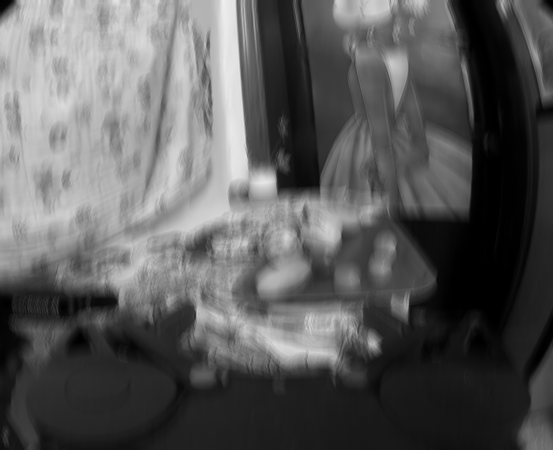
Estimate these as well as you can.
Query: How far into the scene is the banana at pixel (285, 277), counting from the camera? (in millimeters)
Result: Somewhere near 241mm.
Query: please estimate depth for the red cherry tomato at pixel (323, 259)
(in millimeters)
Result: That's 292mm.
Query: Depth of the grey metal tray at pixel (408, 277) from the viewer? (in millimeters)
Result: Its depth is about 246mm.
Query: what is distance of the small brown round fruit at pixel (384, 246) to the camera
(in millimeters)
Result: Estimated at 292mm.
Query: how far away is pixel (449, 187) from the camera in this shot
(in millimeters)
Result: Maybe 784mm.
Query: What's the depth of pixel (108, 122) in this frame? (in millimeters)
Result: The depth is 379mm.
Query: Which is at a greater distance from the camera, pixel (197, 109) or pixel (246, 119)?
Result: That's pixel (246, 119).
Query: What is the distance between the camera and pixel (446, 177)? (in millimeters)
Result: Looks like 778mm.
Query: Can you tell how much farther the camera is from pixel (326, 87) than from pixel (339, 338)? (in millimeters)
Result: Looks like 642mm.
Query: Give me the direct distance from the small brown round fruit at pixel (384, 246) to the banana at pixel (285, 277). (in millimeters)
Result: I get 133mm.
